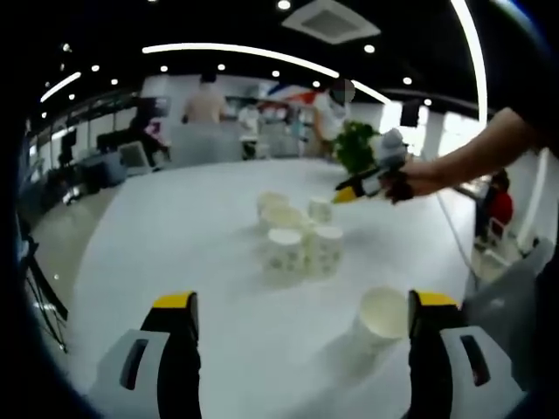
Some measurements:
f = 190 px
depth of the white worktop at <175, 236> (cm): 35.3
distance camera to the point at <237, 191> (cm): 63.1
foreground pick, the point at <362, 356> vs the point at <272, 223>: point at <362, 356>
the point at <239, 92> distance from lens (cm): 402.2
